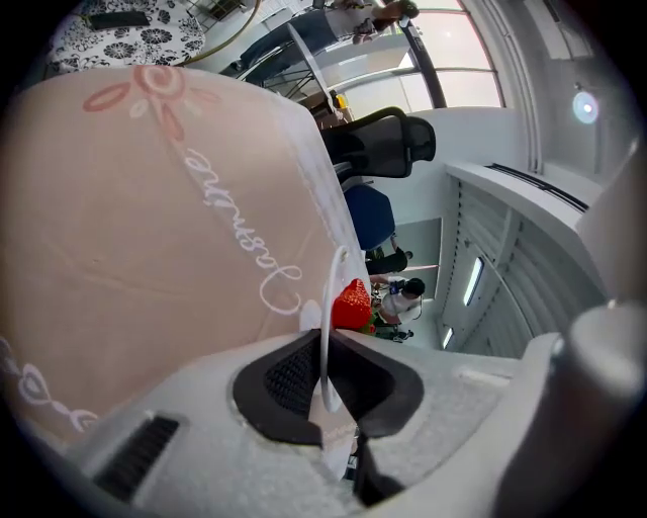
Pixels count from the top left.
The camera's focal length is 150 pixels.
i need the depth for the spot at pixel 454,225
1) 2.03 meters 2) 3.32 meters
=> 2) 3.32 meters
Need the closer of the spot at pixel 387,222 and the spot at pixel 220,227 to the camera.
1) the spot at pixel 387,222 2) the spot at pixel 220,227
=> 2) the spot at pixel 220,227
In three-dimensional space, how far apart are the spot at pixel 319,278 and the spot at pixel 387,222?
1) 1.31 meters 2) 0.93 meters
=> 2) 0.93 meters
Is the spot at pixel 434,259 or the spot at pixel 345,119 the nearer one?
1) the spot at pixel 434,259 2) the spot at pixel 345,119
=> 2) the spot at pixel 345,119
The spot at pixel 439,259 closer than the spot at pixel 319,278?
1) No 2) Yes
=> 1) No
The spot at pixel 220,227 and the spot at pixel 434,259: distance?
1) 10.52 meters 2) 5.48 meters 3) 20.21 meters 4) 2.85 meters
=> 2) 5.48 meters
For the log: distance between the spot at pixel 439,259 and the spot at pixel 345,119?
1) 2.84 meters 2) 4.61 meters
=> 2) 4.61 meters
